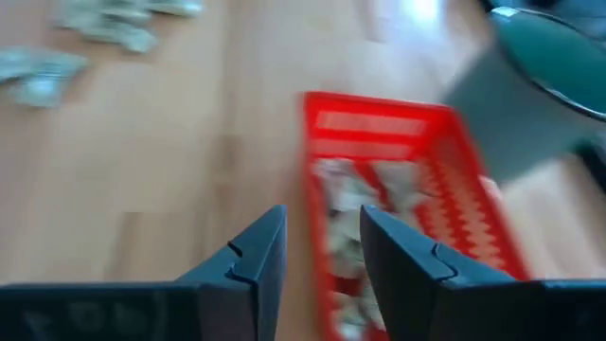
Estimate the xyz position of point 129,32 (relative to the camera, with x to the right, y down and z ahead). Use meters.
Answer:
(-0.142, -0.112, 0.252)

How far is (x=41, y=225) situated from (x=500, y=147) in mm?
299

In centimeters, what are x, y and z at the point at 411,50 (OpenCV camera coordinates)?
(12.3, -13.2, 34.3)

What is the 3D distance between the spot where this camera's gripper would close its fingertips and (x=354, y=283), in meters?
0.075

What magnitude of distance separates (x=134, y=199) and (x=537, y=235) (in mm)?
299

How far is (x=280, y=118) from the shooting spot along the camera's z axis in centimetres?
24.8

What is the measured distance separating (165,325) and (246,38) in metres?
0.294

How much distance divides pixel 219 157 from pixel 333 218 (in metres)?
0.092

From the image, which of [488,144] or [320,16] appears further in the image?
[320,16]

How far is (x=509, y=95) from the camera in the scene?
200 mm

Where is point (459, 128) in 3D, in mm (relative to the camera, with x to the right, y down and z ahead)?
(106, -27, 206)

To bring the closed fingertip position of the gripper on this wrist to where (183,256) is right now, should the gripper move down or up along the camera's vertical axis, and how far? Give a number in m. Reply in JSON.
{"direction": "down", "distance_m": 0.032}

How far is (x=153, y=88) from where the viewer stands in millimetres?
236

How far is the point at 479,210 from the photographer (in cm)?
18.5

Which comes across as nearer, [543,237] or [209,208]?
[209,208]

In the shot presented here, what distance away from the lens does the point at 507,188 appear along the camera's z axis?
0.265 meters

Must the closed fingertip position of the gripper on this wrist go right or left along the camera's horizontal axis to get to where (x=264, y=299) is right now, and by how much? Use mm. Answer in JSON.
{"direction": "left", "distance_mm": 19}

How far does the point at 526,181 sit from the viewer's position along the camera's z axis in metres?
0.275

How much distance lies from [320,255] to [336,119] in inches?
3.86

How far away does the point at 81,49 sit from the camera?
0.785 feet

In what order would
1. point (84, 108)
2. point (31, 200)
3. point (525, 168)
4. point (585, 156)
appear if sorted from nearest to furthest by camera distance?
point (31, 200) < point (84, 108) < point (525, 168) < point (585, 156)

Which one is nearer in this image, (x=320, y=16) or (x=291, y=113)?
(x=291, y=113)

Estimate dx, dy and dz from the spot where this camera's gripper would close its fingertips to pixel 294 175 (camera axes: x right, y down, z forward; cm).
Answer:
(-1.5, -1.4, 11.4)

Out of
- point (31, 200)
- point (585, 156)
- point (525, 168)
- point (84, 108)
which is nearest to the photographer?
point (31, 200)

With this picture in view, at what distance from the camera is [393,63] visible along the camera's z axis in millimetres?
323

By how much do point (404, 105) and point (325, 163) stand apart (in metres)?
0.066

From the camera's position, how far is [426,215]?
221mm
